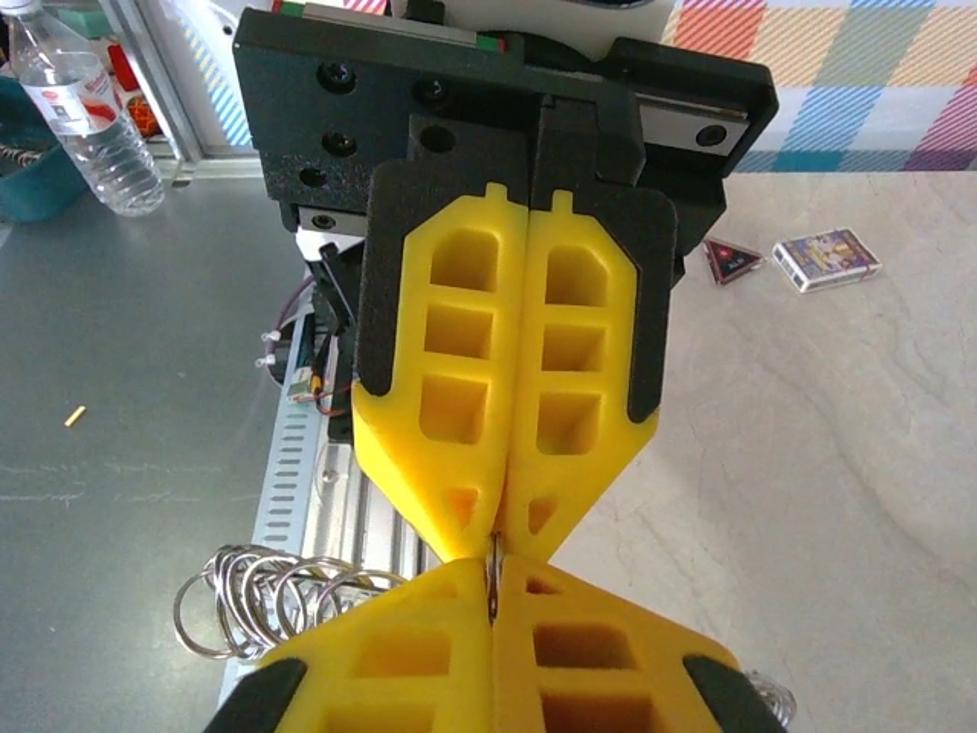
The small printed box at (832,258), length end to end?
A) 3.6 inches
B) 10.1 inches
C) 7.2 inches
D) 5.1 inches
A

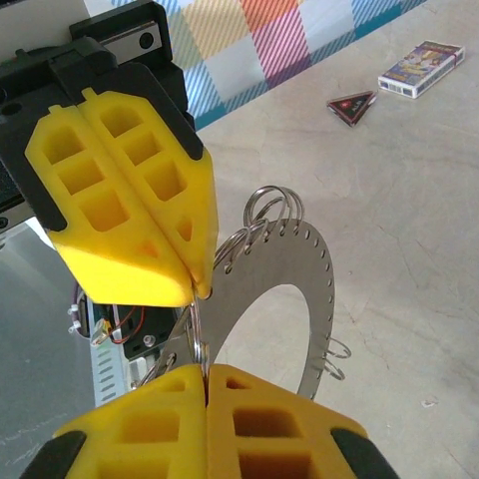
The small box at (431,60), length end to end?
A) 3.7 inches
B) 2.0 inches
A

